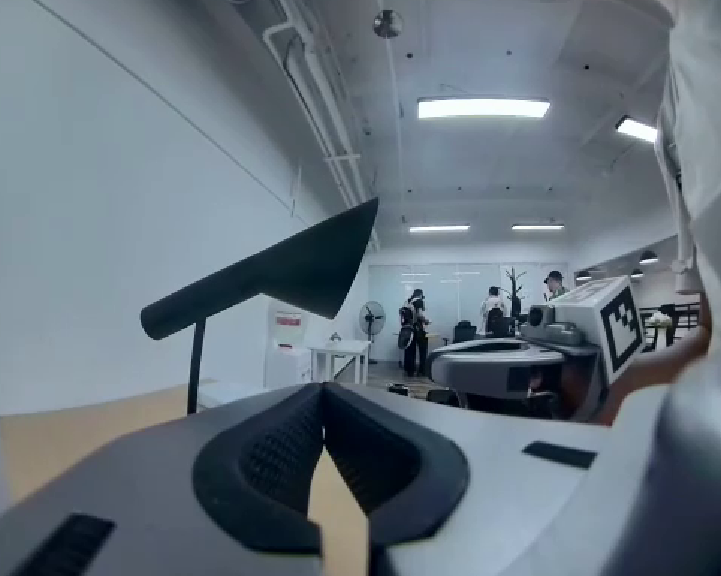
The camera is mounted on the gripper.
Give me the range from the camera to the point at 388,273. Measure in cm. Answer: 541.1
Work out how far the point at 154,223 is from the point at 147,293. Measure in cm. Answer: 32.6
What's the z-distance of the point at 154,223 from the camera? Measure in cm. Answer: 72.4
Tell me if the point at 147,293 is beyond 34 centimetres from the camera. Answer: Yep.
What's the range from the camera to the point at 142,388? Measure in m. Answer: 0.673
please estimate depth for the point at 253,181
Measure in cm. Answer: 146.1
